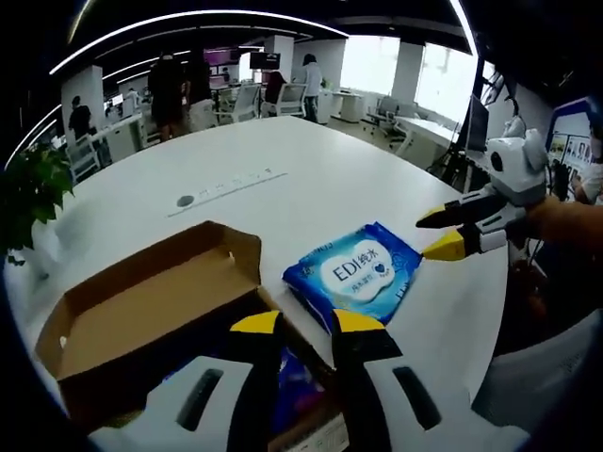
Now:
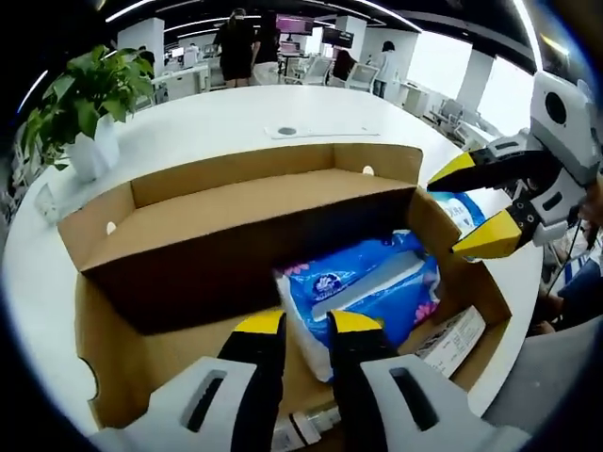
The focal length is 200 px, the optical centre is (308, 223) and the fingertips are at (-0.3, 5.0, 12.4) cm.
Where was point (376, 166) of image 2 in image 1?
[234, 254]
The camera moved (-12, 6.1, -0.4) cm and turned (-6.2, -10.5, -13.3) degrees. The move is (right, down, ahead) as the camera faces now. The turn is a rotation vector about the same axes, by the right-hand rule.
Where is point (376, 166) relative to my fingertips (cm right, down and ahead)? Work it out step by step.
Match in image 1: (234, 254)
Lens distortion: too large to triangulate
Depth by eye: about 21.3 cm
Right of the camera: about 7.8 cm
Down from the camera: about -6.6 cm
Offset = (right, down, depth) - fingertips = (7.8, -6.6, 21.3) - (-0.3, 5.0, 12.4) = (8.1, -11.6, 8.9) cm
Would closing now pinch that exact spot? no
